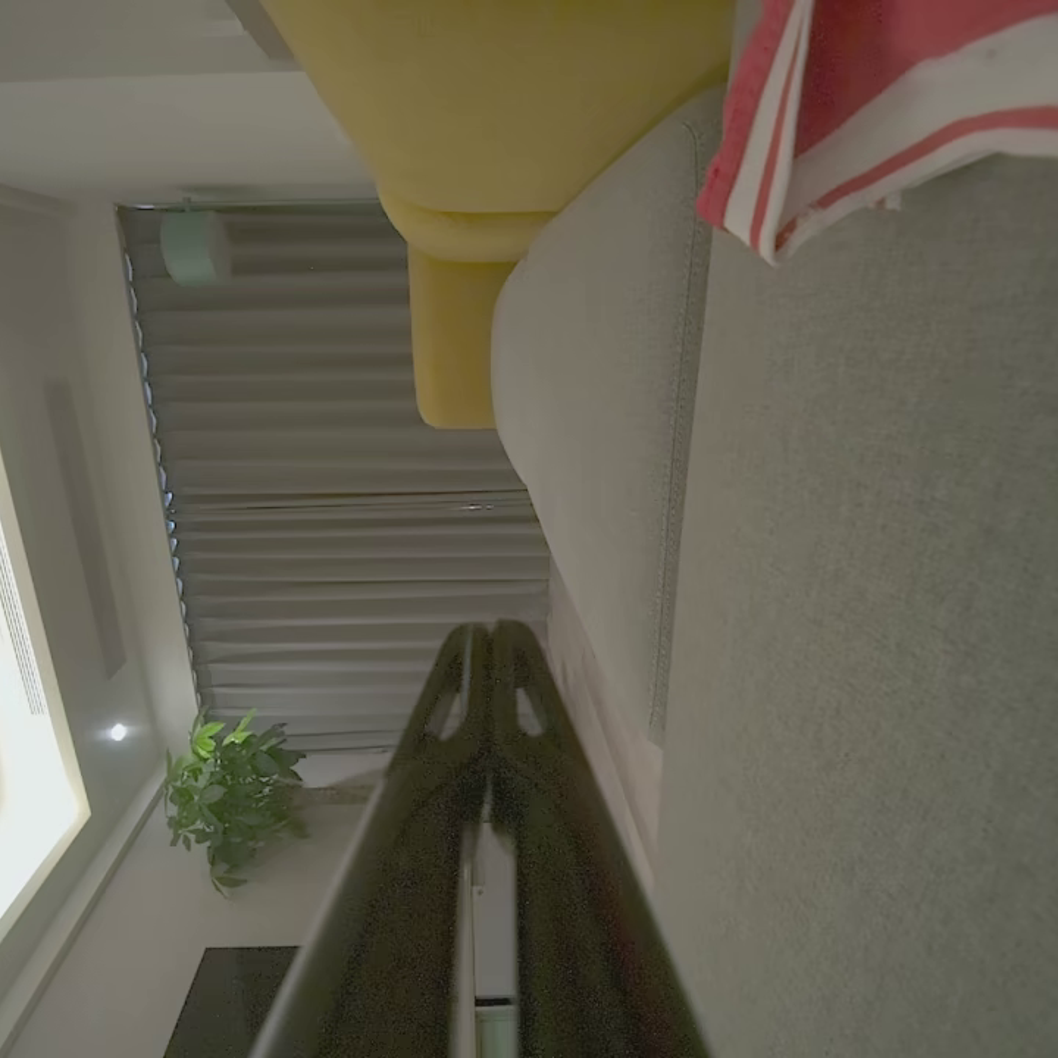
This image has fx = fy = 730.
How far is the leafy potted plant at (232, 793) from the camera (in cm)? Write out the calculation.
Physical size ≈ 70.0 cm
Opposite edges: (173, 840), (289, 750)
Size in the image = sqrt((289 - 173)^2 + (840 - 750)^2) = 147 px
Distance from the camera = focal length * physical size / size in the image = 730 * 70.0 / 147 = 347.6 cm
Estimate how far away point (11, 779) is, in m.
3.215
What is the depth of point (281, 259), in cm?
340.3
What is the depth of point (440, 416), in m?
2.934
